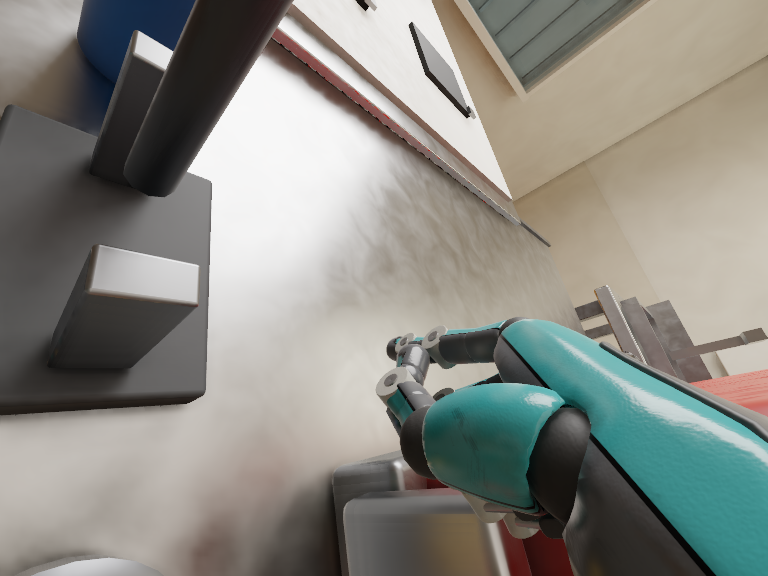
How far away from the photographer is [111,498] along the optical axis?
18.9 centimetres

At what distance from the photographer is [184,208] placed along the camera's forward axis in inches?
10.15

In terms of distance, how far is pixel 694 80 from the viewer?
2.838 metres

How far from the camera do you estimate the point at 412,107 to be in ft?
2.320

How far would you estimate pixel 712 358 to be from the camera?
264.0 centimetres

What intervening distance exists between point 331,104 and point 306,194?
0.759 ft

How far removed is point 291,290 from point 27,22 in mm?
286

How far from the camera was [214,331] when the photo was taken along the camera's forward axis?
26.7 cm

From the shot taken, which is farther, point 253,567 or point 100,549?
point 253,567

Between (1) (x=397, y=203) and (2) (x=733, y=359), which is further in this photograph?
(2) (x=733, y=359)

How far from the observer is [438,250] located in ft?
2.057

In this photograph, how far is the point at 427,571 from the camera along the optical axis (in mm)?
184

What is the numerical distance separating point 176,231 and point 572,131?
3.732 meters

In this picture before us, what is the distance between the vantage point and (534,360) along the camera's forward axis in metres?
0.066

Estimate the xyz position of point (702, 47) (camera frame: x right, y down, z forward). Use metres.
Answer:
(2.427, -1.832, 2.563)

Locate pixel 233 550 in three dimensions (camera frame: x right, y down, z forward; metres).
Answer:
(-0.098, 0.171, 0.220)

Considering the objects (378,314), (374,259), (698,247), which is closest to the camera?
(378,314)

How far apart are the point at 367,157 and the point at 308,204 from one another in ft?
0.685

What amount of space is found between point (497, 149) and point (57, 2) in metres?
3.356

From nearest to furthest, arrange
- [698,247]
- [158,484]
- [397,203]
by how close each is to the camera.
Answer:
[158,484] → [397,203] → [698,247]

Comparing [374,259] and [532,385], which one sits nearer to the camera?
[532,385]

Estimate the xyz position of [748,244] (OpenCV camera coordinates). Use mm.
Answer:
(2836, -338, 2617)

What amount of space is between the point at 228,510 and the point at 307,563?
2.98 inches
